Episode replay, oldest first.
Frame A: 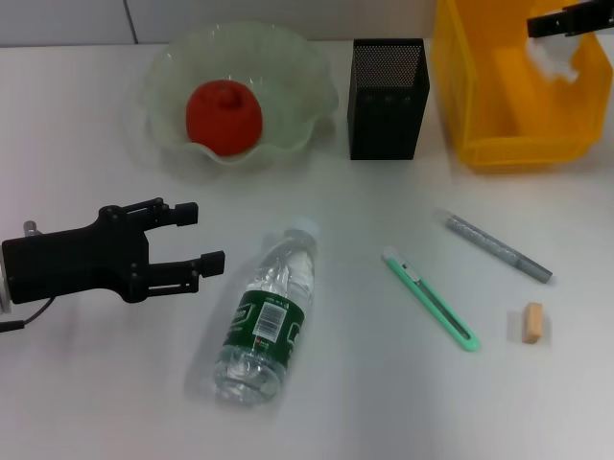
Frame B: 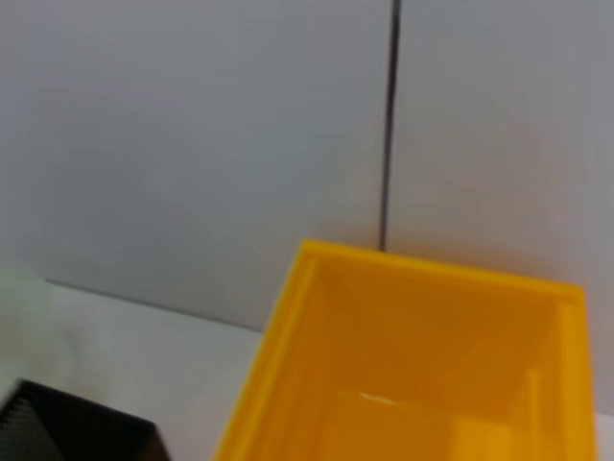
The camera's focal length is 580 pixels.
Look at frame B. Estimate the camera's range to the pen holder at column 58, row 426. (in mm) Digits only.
275

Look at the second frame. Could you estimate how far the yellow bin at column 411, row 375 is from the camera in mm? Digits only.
346

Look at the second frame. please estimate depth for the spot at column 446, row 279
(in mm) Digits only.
292

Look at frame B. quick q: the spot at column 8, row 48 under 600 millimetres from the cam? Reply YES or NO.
YES

